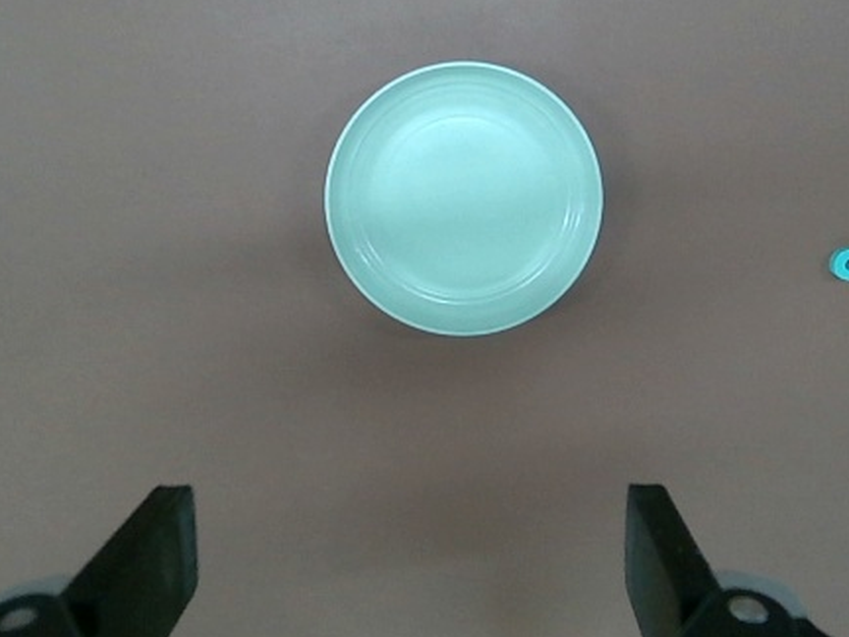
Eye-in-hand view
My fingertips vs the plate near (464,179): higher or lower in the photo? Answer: lower
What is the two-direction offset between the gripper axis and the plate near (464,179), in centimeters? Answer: right by 1.3 and up by 5.4
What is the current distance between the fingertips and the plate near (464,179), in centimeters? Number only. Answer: 40.6
